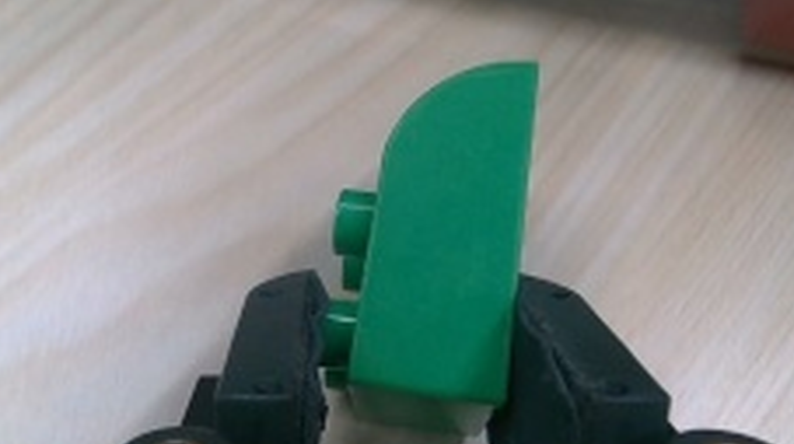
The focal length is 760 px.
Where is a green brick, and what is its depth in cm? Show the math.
Location: (428, 239)
Edge pixels: (333, 234), (518, 251)
Size in the image = √((518 - 333)² + (251 - 234)²) = 186 px
Real size ≈ 2.3 cm
Depth = focal length × real size / size in the image = 760 × 2.3 / 186 = 9.4 cm
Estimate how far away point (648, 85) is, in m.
0.157
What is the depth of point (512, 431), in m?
0.091
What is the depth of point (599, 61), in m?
0.159
